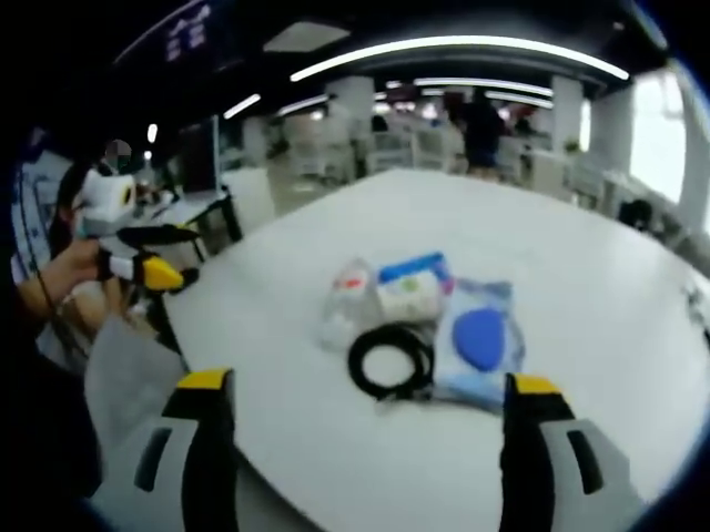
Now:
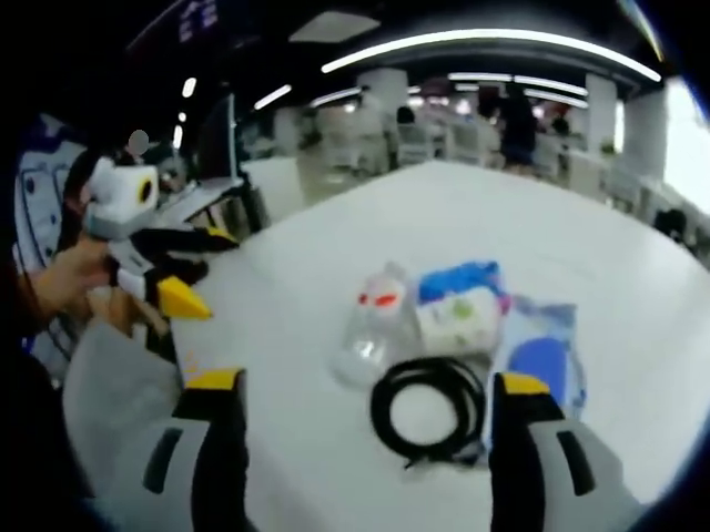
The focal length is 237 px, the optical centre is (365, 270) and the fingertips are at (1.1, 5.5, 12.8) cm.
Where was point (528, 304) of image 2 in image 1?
[471, 283]
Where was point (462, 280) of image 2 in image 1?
[414, 268]
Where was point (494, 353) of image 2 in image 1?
[439, 319]
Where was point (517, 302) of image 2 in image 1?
[461, 282]
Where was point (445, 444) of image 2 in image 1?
[407, 385]
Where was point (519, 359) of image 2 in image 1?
[463, 325]
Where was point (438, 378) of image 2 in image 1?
[398, 340]
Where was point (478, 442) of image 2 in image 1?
[431, 382]
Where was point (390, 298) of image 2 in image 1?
[356, 282]
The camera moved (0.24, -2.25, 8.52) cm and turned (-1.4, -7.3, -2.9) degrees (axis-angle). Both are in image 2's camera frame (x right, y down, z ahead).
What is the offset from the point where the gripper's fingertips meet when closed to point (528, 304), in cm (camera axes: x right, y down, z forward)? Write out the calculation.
In image 1: (471, 283)
Lens distortion: too large to triangulate
Estimated depth ≈ 25.3 cm
Right of the camera ≈ 21.3 cm
Down from the camera ≈ 4.4 cm
From the fingertips = (right, down, depth) − fingertips = (21.3, 4.4, 25.3) − (1.1, 5.5, 12.8) = (20.2, -1.1, 12.5) cm
Would the fingertips close on that exact spot? no
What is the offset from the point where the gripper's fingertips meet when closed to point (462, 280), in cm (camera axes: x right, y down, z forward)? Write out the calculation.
In image 1: (414, 268)
Lens distortion: too large to triangulate
Estimated depth ≈ 29.7 cm
Right of the camera ≈ 12.9 cm
Down from the camera ≈ 1.4 cm
From the fingertips = (right, down, depth) − fingertips = (12.9, 1.4, 29.7) − (1.1, 5.5, 12.8) = (11.8, -4.1, 16.9) cm
Would the fingertips close on that exact spot? no
